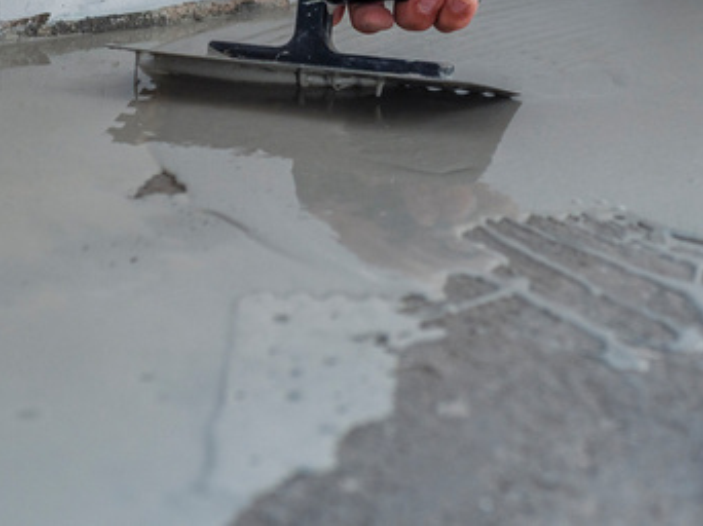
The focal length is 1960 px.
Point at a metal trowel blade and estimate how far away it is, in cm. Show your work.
Position in the image: (301, 77)
Opposite edges: (120, 48), (514, 93)
Size in the image = √((514 − 120)² + (93 − 48)²) = 397 px
Real size ≈ 29.1 cm
Distance = focal length × real size / size in the image = 1960 × 29.1 / 397 = 143.7 cm
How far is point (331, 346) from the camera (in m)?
1.069
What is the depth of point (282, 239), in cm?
118.7
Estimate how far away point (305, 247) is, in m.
1.176
